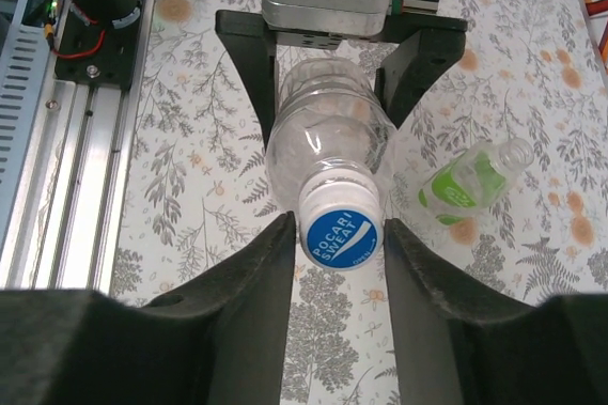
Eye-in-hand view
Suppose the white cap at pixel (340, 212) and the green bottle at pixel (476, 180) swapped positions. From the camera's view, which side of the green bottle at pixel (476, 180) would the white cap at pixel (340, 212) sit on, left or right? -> Right.
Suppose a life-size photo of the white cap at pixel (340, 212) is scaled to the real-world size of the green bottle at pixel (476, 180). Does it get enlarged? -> Yes.
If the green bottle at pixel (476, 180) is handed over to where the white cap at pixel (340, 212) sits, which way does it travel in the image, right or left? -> Left.
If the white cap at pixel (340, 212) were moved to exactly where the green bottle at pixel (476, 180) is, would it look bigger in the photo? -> No.
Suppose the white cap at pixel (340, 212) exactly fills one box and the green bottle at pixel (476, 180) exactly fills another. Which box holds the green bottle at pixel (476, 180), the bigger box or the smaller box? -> The bigger box.
